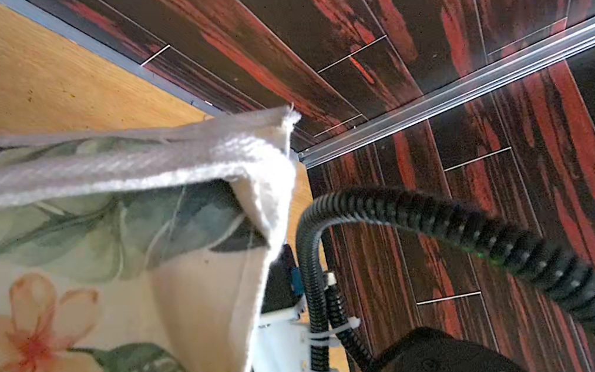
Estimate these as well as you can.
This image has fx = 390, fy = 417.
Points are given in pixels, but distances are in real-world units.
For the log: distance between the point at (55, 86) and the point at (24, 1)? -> Measured in 3D, the distance from the point at (55, 86) to the point at (24, 1) is 8.6 cm.
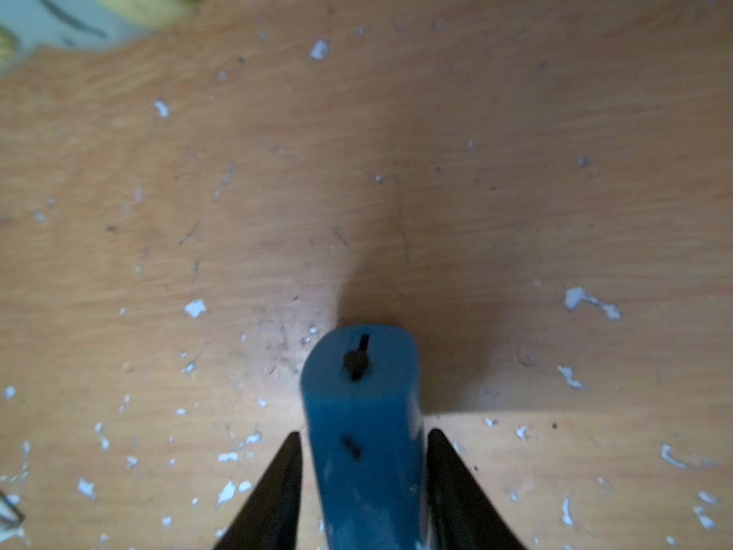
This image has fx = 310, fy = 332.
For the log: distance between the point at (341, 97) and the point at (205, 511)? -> Measured in 3D, the distance from the point at (341, 97) to the point at (205, 511) is 16.4 cm.
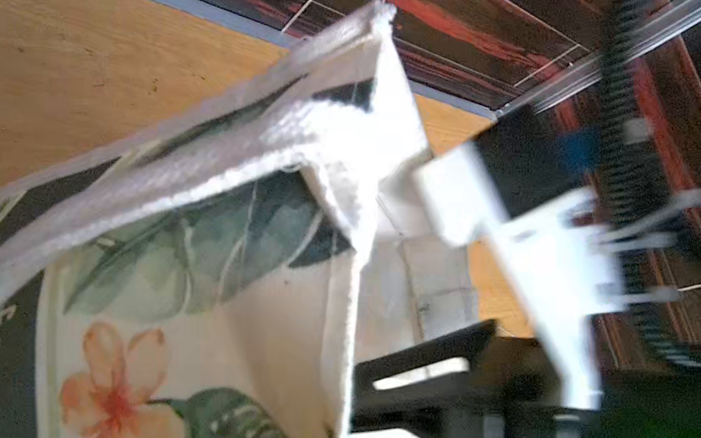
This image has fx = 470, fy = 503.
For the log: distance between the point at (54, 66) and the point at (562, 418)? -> Measured in 3D, the distance from the point at (54, 66) to the point at (562, 418) is 39.9 cm.
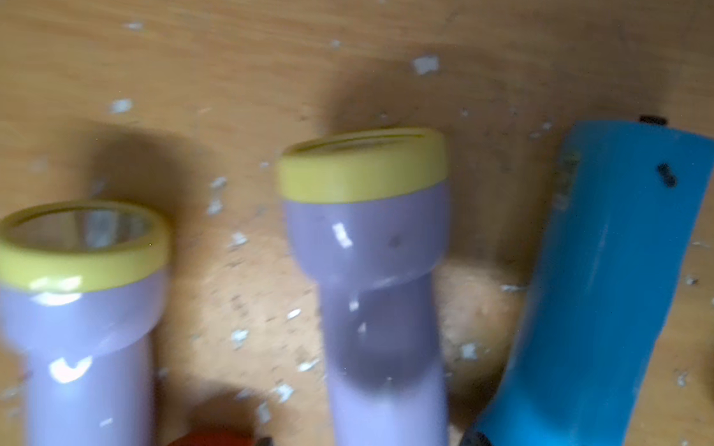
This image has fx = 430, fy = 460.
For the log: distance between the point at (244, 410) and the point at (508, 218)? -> Measured in 3D, the distance from the point at (244, 410) to the point at (508, 218) is 11.7 cm.
